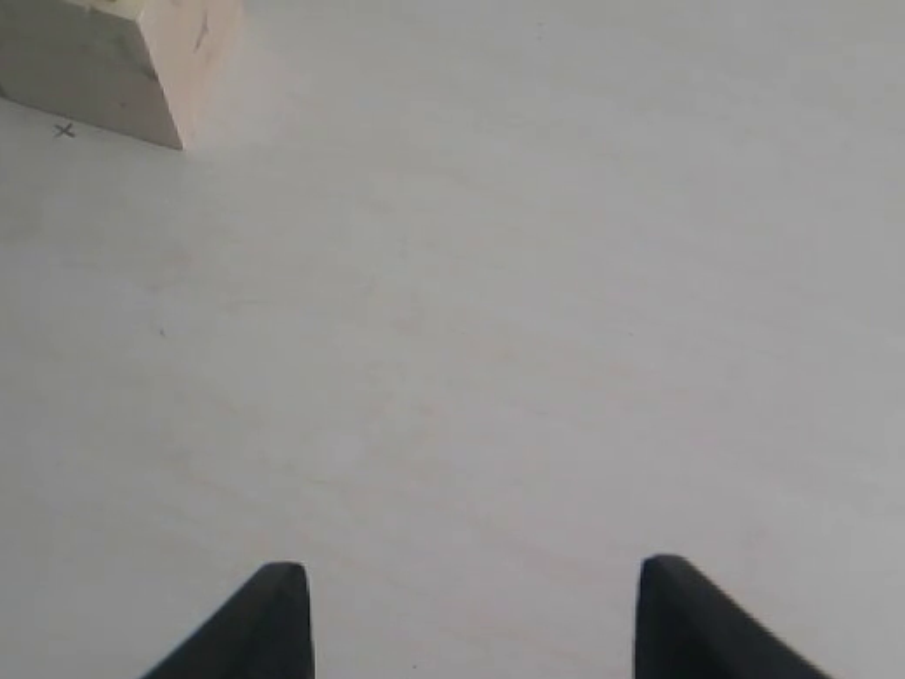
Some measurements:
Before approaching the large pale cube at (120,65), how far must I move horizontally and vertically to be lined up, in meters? 0.13 left, 0.07 up
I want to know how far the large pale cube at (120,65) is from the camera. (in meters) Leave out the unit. 0.33
